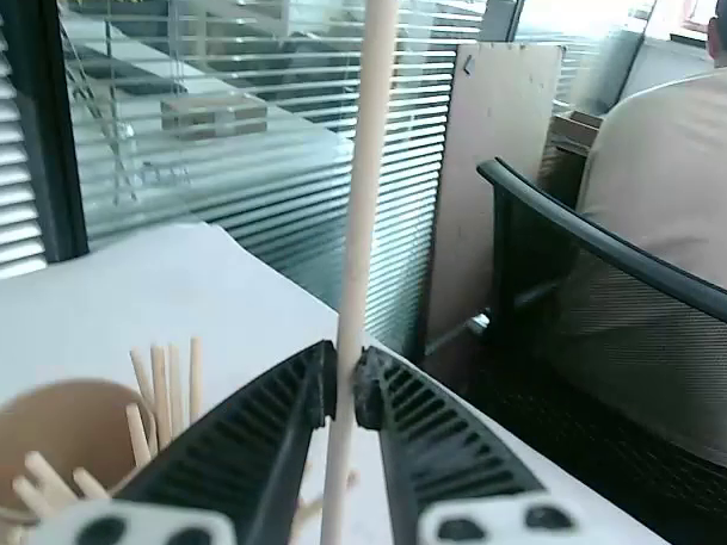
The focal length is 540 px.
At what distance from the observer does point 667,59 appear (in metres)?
1.841

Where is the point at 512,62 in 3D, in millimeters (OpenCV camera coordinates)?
(332, -469, 1210)

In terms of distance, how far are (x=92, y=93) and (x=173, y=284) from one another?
24.2cm

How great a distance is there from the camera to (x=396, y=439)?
9.7 cm

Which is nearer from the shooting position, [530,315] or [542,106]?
[530,315]

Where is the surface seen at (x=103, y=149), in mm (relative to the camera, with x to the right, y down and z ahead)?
(-318, -150, 657)

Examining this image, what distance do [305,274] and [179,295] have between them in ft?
1.340

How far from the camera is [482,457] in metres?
0.092

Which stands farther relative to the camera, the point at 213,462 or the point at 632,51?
the point at 632,51

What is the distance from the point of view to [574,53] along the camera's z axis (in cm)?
147.1

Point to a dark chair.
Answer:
[599,258]

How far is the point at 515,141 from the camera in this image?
1342mm

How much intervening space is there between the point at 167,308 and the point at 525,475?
1.828ft

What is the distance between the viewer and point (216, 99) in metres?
0.746

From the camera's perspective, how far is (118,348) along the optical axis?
533 millimetres

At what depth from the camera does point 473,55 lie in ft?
3.584

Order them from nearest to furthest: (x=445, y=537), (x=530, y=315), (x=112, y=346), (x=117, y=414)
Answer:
(x=445, y=537) → (x=117, y=414) → (x=112, y=346) → (x=530, y=315)

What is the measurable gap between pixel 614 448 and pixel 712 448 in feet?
0.369
